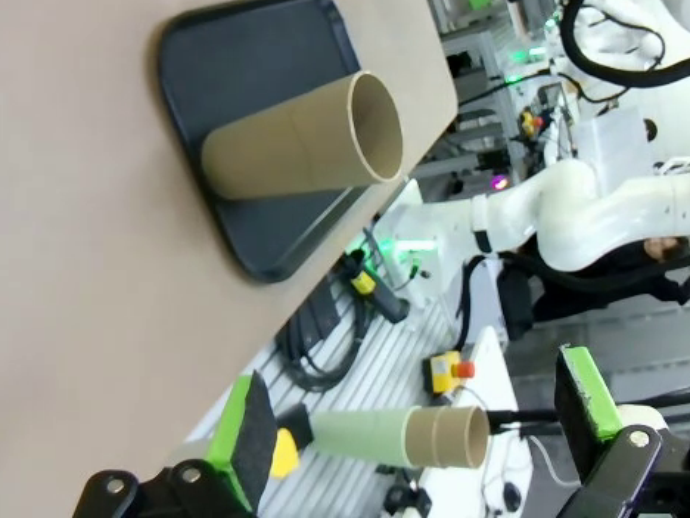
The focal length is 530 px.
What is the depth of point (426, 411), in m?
0.69
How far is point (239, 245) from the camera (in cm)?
43.9
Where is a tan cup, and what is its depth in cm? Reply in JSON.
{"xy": [332, 137], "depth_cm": 35.8}
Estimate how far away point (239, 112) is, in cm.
47.1
